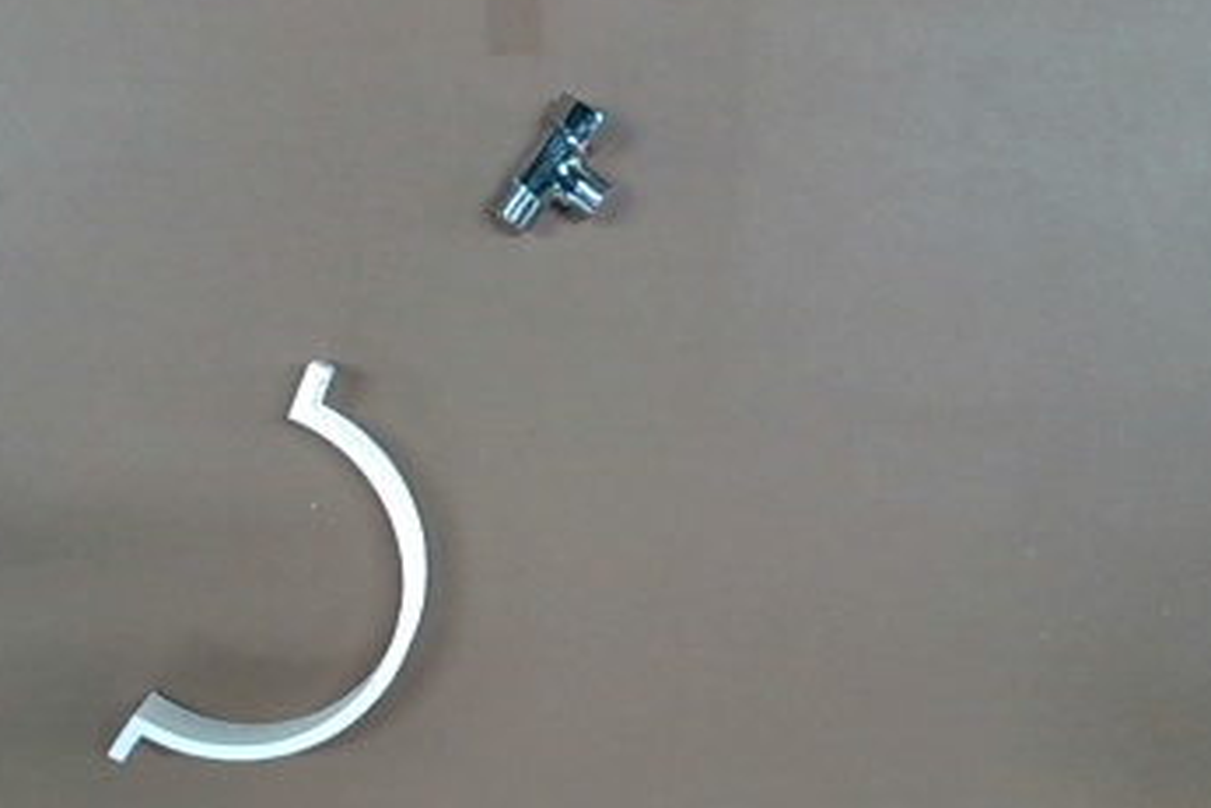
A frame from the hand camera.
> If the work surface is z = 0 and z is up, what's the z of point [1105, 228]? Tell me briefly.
Point [1105, 228] is 0.0 inches above the work surface.
